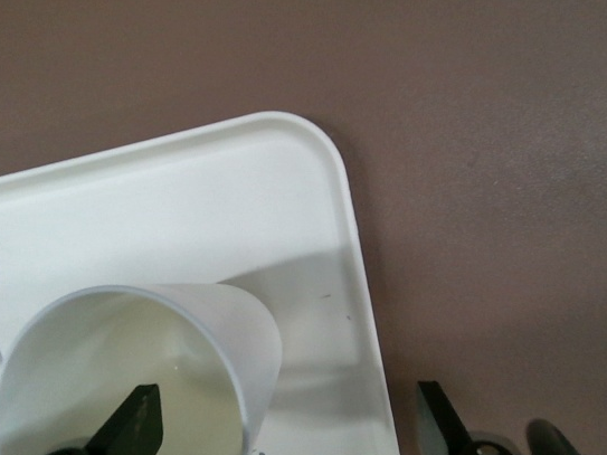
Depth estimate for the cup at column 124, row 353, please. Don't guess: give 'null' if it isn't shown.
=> Roughly 0.175 meters.
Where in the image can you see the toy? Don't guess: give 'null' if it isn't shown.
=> null
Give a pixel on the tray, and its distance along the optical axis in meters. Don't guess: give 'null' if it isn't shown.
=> column 181, row 218, 0.204 meters
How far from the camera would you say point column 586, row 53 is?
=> 0.174 meters, roughly.
